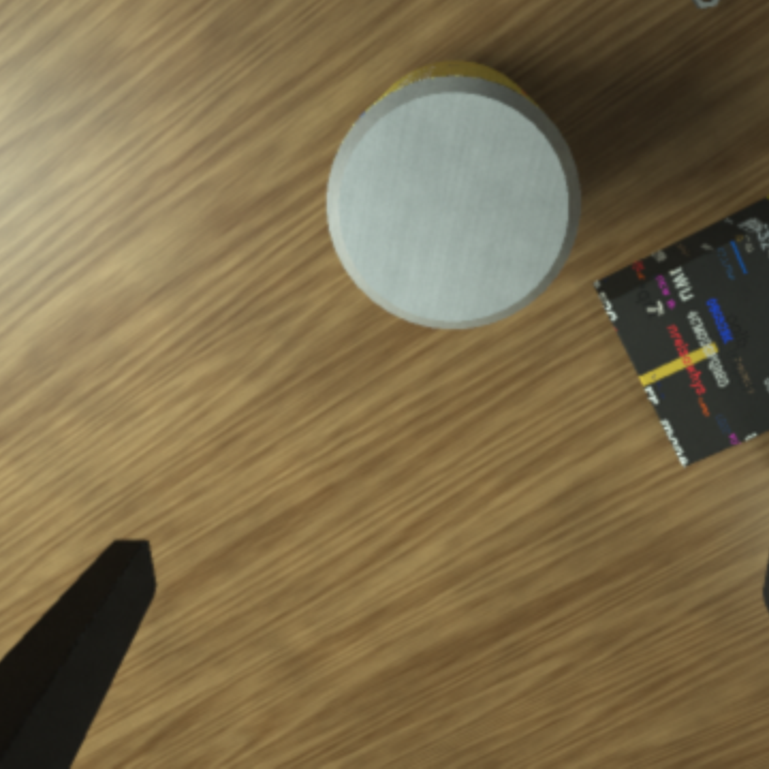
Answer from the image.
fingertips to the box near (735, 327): 10.5 inches
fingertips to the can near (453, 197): 6.1 inches
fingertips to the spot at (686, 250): 10.5 inches
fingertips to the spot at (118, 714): 17.6 inches
